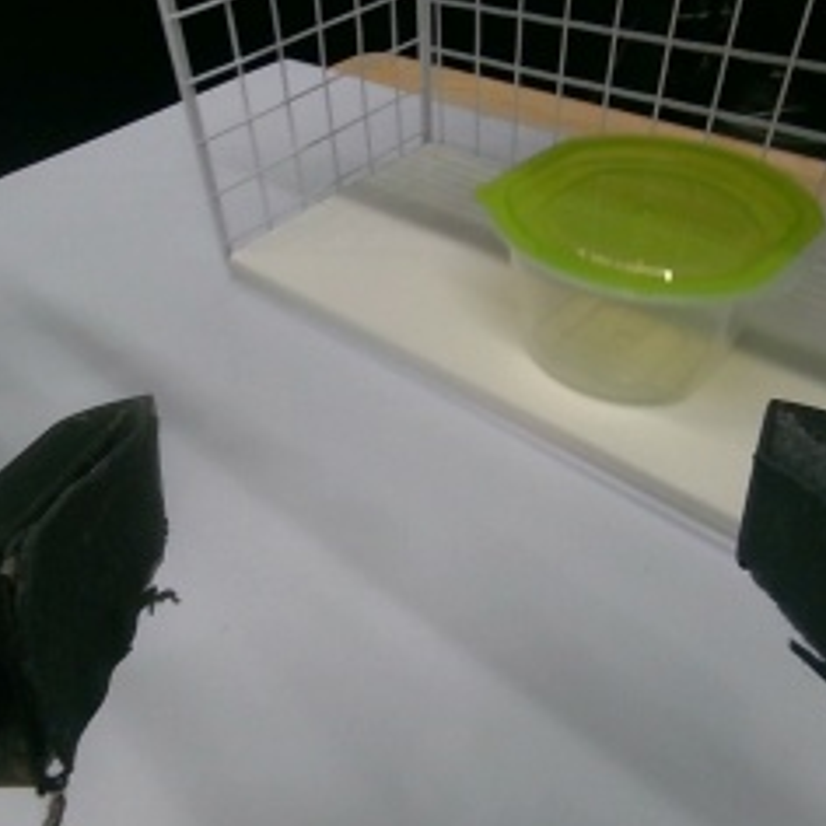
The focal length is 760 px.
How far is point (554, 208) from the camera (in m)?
0.27
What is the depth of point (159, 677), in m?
0.23
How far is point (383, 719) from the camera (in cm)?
21.4
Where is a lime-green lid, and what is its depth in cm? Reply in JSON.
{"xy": [656, 253], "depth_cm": 24.3}
